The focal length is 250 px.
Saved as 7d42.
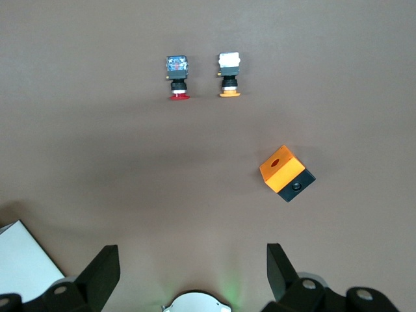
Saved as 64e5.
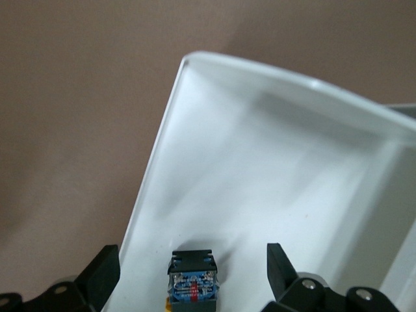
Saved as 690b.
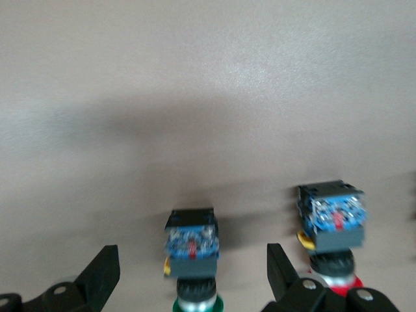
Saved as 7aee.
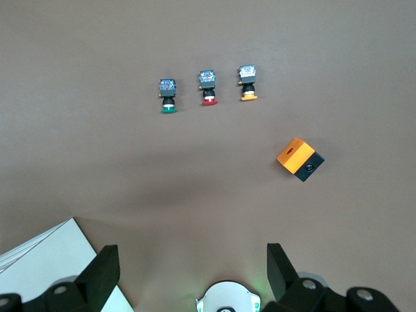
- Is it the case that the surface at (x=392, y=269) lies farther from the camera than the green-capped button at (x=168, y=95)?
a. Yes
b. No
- a.
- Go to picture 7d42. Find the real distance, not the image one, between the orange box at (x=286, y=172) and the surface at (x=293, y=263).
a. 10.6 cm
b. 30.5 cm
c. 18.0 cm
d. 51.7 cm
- b.
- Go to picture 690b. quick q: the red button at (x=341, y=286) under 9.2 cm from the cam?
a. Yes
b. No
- b.
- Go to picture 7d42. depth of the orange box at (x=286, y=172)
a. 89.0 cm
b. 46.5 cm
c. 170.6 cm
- b.
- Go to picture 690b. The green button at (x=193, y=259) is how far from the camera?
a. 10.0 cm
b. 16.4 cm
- b.
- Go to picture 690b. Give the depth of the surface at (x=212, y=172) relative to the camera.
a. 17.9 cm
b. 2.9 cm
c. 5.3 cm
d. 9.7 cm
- a.
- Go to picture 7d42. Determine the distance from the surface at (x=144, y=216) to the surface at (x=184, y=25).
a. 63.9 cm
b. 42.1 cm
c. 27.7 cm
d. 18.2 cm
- b.
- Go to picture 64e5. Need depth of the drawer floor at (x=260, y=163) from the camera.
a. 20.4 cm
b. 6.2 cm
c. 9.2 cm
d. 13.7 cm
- a.
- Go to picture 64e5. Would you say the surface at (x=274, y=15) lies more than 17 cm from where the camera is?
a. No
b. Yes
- b.
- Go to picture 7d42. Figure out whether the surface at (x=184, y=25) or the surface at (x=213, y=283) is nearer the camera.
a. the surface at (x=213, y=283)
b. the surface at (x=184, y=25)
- b.
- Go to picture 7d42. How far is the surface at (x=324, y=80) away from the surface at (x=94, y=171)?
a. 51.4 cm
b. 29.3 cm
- a.
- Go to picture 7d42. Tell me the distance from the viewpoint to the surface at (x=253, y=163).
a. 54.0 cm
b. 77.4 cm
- a.
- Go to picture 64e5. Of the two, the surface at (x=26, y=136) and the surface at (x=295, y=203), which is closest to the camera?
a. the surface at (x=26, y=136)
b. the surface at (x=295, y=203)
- b.
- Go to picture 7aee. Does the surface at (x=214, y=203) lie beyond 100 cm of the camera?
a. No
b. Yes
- a.
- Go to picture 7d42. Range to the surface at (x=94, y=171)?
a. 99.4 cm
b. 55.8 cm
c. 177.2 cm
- b.
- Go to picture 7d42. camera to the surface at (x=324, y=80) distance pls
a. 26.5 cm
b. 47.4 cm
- b.
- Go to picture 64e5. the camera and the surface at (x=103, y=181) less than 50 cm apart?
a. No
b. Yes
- b.
